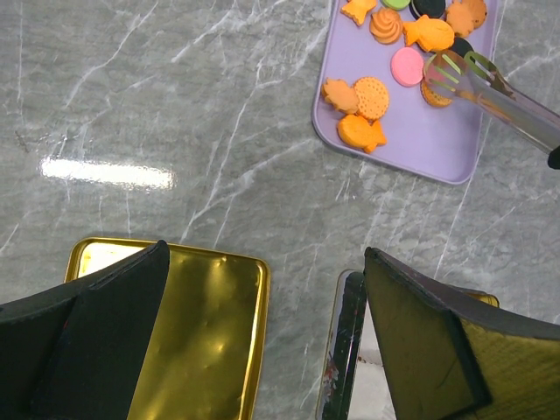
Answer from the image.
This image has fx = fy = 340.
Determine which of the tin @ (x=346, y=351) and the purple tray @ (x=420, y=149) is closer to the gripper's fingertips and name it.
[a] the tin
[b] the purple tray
[a] the tin

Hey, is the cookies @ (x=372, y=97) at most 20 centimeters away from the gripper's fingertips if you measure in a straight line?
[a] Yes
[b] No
[b] No

